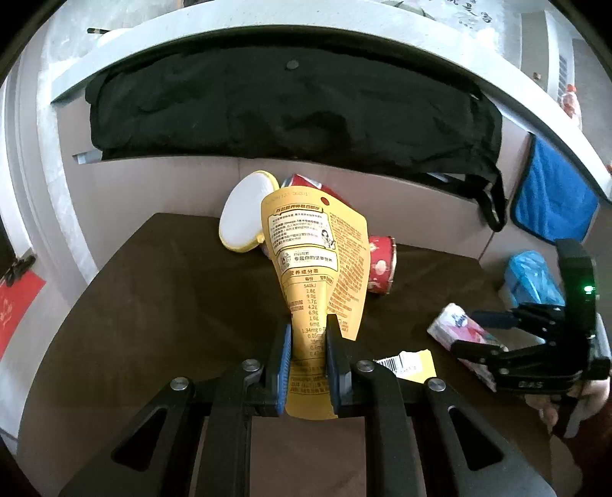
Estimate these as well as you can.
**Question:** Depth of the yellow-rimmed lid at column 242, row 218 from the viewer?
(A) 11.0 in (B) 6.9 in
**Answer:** A

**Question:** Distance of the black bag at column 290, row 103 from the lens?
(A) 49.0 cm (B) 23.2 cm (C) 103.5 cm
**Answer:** B

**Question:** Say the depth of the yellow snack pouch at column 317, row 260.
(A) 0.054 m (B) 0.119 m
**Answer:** B

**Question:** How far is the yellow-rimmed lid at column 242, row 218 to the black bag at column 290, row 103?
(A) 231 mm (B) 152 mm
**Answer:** B

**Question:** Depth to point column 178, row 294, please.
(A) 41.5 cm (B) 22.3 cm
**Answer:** B

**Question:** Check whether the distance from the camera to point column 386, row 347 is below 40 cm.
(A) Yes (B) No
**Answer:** A

